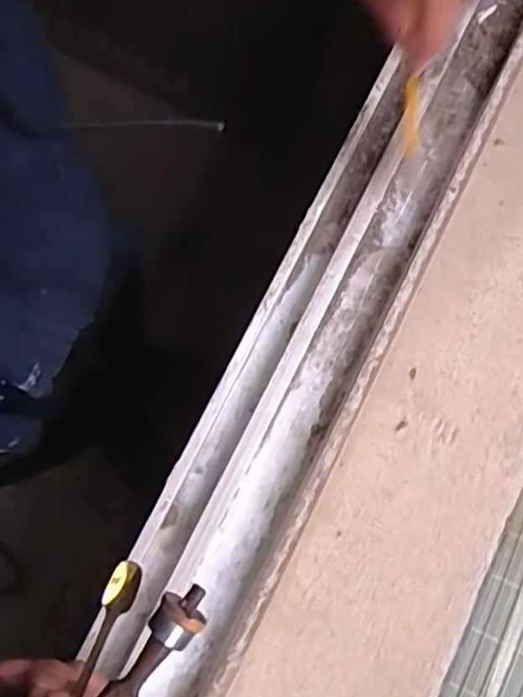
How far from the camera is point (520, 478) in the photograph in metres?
0.407

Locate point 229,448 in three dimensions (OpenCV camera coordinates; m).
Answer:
(-0.018, 0.058, 0.387)

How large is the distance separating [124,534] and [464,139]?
1029 millimetres

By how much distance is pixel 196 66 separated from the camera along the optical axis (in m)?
1.321

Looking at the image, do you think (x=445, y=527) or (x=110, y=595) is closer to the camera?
(x=110, y=595)

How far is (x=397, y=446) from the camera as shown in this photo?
1.344 feet

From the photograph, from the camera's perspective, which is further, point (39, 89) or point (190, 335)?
point (190, 335)

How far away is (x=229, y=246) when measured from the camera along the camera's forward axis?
143.9cm

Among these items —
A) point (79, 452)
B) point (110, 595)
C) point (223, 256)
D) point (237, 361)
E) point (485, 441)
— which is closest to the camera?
point (110, 595)

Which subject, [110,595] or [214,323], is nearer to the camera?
[110,595]

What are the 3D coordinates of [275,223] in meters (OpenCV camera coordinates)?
(0.032, -0.275, 1.430)

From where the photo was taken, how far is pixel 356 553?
399 millimetres

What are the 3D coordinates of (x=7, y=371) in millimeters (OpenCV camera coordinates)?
(-124, 11, 325)

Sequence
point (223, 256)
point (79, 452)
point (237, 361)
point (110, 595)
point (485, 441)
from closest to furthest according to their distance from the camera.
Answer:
1. point (110, 595)
2. point (237, 361)
3. point (485, 441)
4. point (79, 452)
5. point (223, 256)

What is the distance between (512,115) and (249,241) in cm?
101.2

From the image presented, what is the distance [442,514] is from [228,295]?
3.496 feet

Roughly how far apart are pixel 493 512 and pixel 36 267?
0.304m

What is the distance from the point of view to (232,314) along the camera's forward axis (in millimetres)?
1424

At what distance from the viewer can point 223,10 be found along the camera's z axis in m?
1.233

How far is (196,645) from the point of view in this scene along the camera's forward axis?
0.361 m

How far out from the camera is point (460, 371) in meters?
0.420

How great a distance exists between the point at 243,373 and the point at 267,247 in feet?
3.512

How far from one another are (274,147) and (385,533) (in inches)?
44.21
